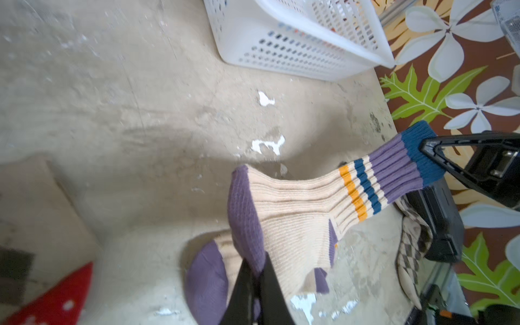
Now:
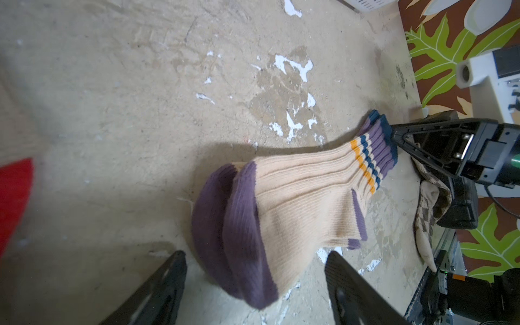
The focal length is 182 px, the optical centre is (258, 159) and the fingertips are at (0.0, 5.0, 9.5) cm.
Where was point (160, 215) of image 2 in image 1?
[165, 283]
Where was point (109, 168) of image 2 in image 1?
[133, 254]
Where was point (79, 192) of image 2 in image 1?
[115, 274]
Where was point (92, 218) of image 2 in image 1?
[122, 291]
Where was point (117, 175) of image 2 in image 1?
[138, 258]
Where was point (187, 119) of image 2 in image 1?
[185, 208]
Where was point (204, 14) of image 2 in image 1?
[197, 128]
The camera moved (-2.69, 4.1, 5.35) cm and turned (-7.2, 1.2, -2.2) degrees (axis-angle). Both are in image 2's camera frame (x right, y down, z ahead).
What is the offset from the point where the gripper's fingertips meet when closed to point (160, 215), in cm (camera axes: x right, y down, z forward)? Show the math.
Same point in image 1: (165, 283)
Lens distortion: small, but non-square pixels can throw off triangulation
Depth by eye ≈ 9.6 cm
Right of the camera ≈ -5.1 cm
Down from the camera ≈ 2.7 cm
From the fingertips = (right, down, depth) - fingertips = (-5.1, 2.7, 9.6) - (0.0, 5.0, 9.5) = (-5.1, -2.3, 0.1) cm
Between the fingers? no
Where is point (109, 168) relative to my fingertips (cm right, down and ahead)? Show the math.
Same point in image 1: (133, 254)
Lens distortion: small, but non-square pixels can throw off triangulation
Depth by eye ≈ 8.6 cm
Right of the camera = (x - centre x) × depth / focal length = (109 - 258) × 8.6 / 182 = -7.0 cm
Down from the camera = (y - centre y) × depth / focal length = (168 - 159) × 8.6 / 182 = 0.4 cm
From the fingertips = (right, down, depth) - fingertips = (-7.0, 0.4, 8.6) - (0.0, 5.0, 9.5) = (-7.0, -4.6, -0.9) cm
Between the fingers? no
